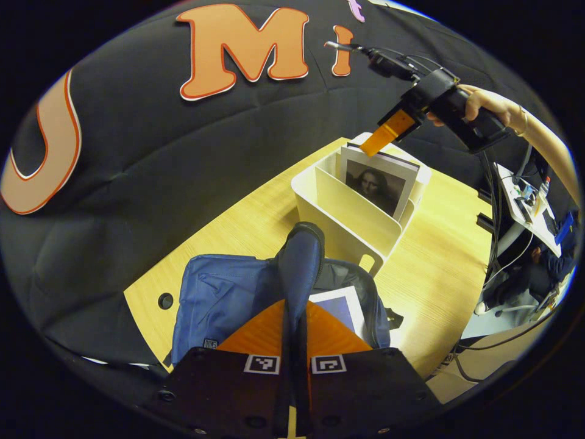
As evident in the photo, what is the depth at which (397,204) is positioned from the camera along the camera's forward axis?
355 millimetres

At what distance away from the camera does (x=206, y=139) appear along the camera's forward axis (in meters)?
0.35

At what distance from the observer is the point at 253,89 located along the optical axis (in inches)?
13.57

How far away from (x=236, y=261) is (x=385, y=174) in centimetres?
34.6

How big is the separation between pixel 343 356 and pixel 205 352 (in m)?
0.06

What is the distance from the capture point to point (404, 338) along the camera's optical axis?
0.942 feet

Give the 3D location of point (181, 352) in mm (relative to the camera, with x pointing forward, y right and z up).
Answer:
(221, -193, -264)

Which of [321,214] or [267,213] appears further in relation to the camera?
[267,213]

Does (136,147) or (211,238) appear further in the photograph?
(211,238)

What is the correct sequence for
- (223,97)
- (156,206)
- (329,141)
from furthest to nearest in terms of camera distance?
(329,141)
(156,206)
(223,97)

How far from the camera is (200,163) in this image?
0.39 m

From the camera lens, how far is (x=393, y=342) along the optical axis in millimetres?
286

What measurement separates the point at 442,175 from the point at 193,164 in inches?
34.37

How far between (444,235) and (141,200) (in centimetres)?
77.2

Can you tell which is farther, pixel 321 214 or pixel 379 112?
pixel 379 112

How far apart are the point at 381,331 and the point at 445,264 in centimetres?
27.8

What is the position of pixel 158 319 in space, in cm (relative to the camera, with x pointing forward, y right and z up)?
(35.6, -35.1, -29.6)

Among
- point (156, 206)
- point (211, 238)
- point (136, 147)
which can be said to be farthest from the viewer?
point (211, 238)

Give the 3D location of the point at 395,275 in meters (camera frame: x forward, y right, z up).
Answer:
(0.392, 0.242, -0.146)

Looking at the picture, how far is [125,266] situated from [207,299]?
29.2 cm

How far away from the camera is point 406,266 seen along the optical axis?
40.4 centimetres

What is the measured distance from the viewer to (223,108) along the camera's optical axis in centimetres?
32.8

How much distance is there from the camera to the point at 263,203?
0.60m
